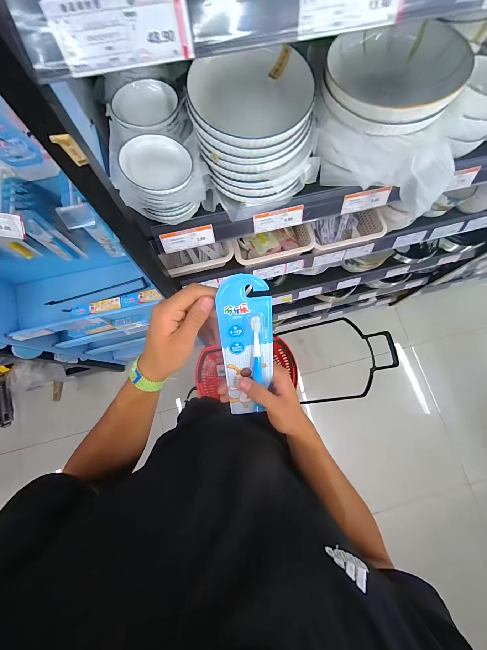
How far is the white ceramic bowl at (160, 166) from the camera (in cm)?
38.1
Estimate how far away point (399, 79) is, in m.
0.363
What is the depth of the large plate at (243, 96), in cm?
35.6
